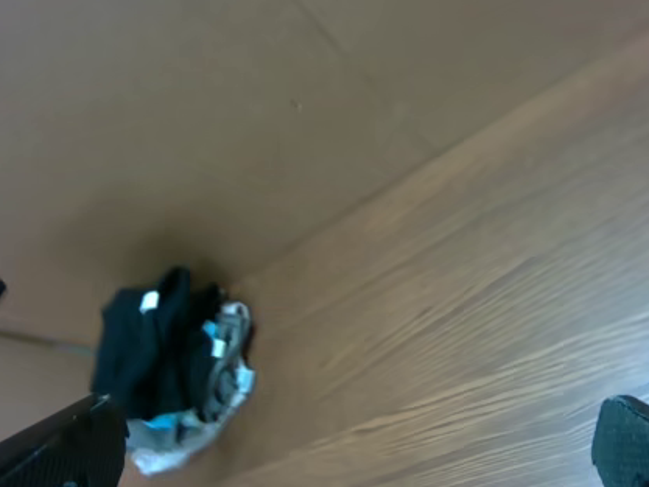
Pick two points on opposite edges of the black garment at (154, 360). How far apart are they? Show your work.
Actual size ≈ 23.6 cm
Edge pixels: (145, 418), (168, 272)
Apparent size = √((168 − 145)² + (418 − 272)²) = 148 px
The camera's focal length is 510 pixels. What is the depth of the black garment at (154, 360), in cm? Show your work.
Distance = focal length × actual size ÷ apparent size = 510 × 23.6 ÷ 148 = 81.3 cm
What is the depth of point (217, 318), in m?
0.896
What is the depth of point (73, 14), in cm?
55.5
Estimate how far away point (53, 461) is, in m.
0.073
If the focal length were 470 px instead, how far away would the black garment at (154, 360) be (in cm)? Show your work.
Distance = focal length × actual size ÷ apparent size = 470 × 23.6 ÷ 148 = 74.9 cm
